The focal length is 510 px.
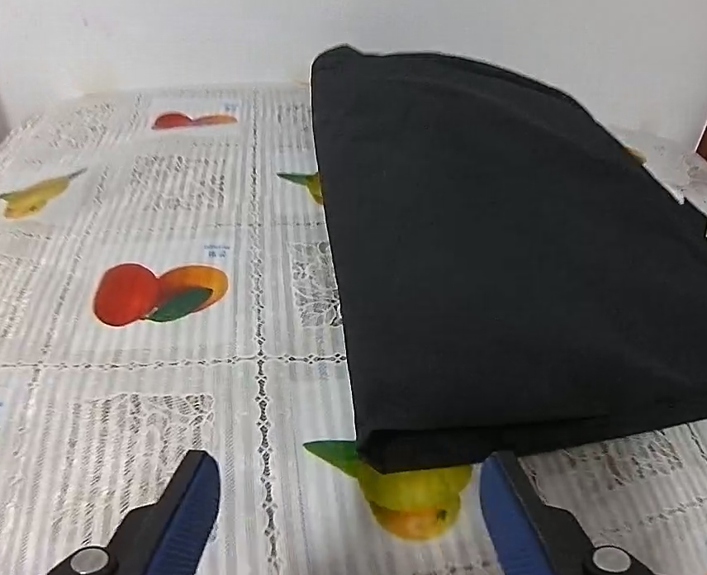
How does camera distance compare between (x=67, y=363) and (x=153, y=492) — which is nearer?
(x=153, y=492)

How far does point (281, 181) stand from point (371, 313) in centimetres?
19.0

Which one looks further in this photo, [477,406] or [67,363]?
[67,363]

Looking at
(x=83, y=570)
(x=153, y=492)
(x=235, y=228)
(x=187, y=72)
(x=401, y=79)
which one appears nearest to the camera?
(x=83, y=570)

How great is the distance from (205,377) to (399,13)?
45.8 centimetres

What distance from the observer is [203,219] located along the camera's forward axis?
34.6cm

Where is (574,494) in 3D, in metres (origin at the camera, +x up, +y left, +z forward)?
(-0.099, -0.108, 0.216)

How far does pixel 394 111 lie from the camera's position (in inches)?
14.14

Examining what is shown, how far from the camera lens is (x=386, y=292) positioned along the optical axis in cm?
24.5

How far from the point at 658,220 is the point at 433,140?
159 millimetres

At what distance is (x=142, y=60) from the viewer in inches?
19.56

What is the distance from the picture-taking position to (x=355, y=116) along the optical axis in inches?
14.40

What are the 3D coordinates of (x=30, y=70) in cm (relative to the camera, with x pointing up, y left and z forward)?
(26.1, 37.2, 46.7)

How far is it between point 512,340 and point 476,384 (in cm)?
2.8

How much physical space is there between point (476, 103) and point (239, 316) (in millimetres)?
234

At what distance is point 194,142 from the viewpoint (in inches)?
16.90

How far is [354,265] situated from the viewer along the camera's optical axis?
0.878 feet

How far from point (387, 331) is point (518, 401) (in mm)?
67

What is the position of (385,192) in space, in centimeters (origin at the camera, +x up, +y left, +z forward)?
(5.6, -1.9, 29.8)

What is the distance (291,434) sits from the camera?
0.230m

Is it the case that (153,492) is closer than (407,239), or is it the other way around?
(153,492)

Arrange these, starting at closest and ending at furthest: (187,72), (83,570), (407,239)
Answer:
(83,570) < (407,239) < (187,72)

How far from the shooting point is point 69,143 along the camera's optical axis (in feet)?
1.360
